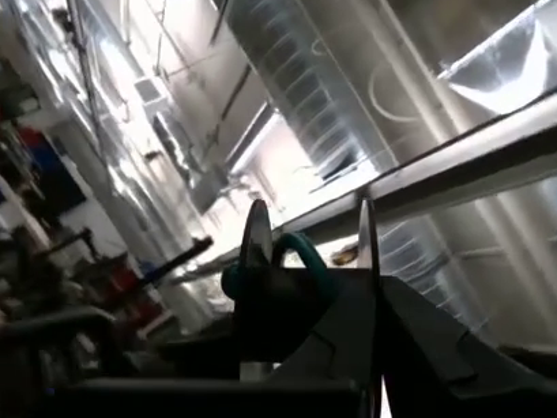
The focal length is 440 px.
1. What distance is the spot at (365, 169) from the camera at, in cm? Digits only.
266.2
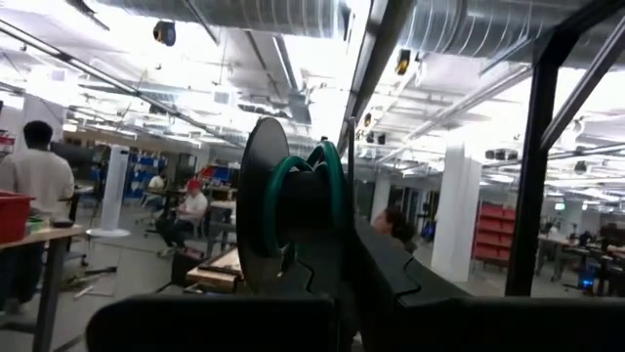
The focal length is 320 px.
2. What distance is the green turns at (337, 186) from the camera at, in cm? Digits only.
11.2
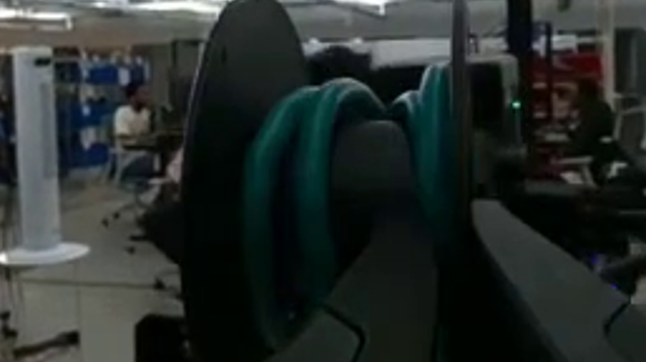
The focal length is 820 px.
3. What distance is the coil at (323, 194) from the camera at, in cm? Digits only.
11.8
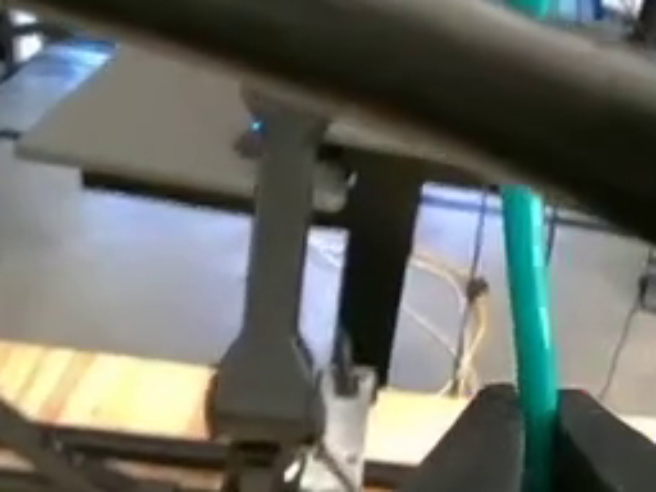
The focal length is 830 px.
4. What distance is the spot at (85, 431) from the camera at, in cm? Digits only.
76.2
